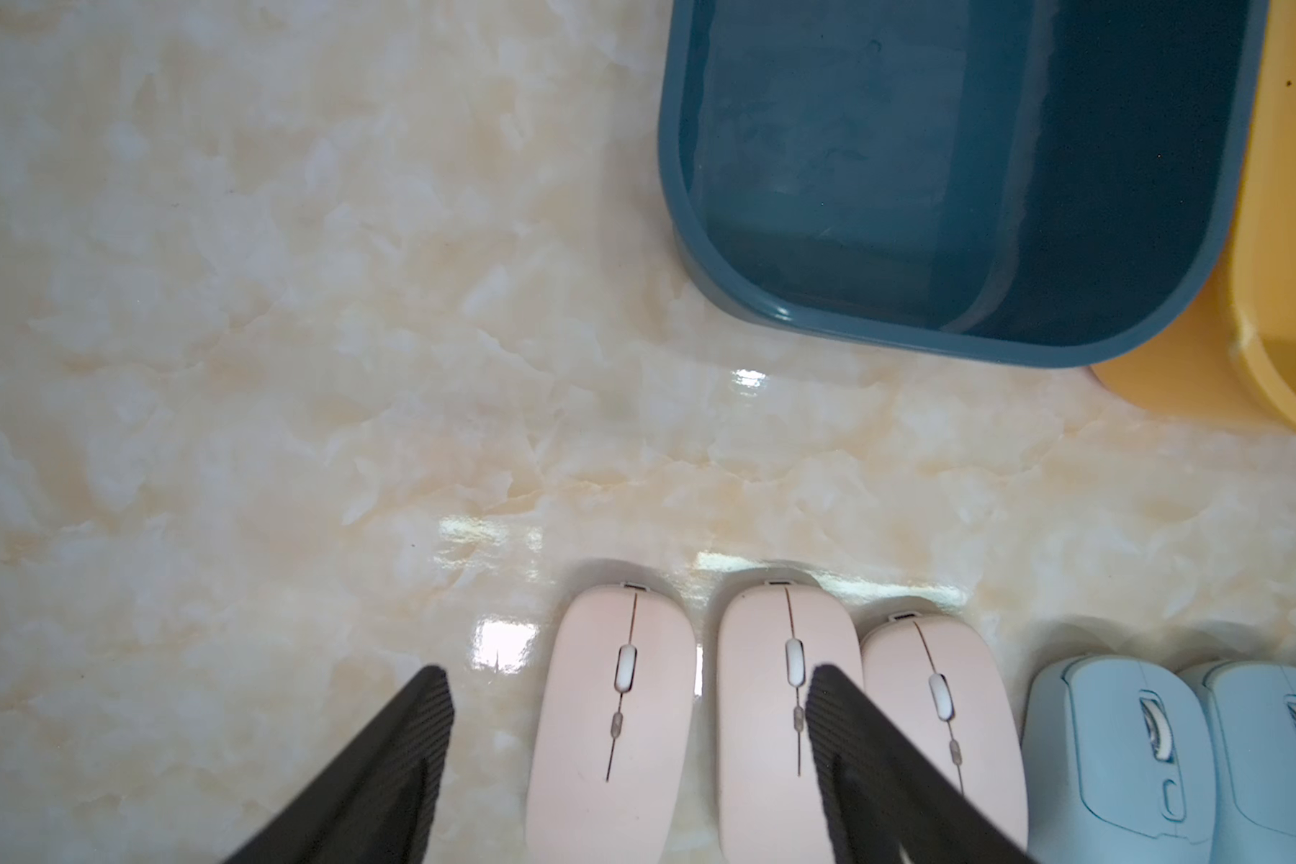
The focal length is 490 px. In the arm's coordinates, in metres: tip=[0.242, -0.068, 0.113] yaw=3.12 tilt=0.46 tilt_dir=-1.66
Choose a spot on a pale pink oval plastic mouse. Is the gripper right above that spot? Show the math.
Pale pink oval plastic mouse: at (612, 739)
Spot straight below the gripper: (625, 550)
Offset right in the picture: about -0.006 m
Offset up in the picture: about -0.059 m
Picture right, in the arm's axes = (cos(yaw), sin(yaw)) = (cos(3.12), sin(3.12)) = (-1.000, 0.022)
Picture up, in the arm's axes = (-sin(yaw), cos(yaw)) = (-0.022, -1.000)
Move = offset right * picture right + offset up * picture up = -0.006 * (-1.000, 0.022) + (-0.059) * (-0.022, -1.000) = (0.007, 0.059) m
Target = tip + move = (0.242, -0.068) + (0.007, 0.059) = (0.249, -0.009) m
Distance to move = sqrt(0.007^2 + 0.059^2) = 0.059 m
Lined up (within 0.02 m)? 0.059 >= 0.02, so no
